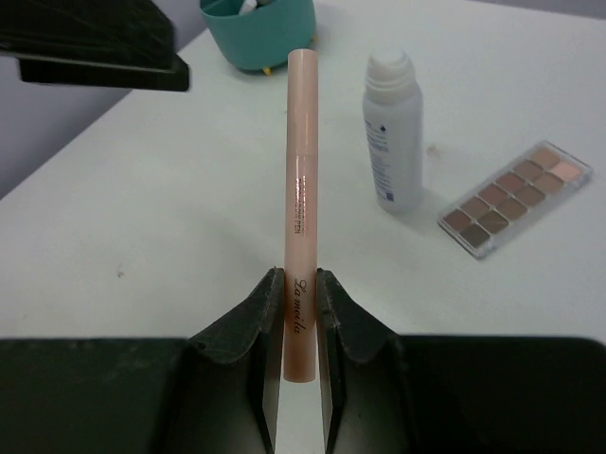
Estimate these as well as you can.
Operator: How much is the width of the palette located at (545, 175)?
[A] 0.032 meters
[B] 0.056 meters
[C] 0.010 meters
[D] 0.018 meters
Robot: [B]
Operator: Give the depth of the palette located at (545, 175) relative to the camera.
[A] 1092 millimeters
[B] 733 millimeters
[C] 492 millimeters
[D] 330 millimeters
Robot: [D]
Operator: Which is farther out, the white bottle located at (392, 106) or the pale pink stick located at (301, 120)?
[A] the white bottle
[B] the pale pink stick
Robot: [A]
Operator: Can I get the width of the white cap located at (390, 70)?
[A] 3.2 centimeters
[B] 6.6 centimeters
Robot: [A]
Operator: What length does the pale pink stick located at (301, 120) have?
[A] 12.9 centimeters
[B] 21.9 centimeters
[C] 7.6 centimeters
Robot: [A]
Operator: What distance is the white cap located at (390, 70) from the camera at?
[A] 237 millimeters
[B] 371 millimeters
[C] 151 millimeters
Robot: [A]
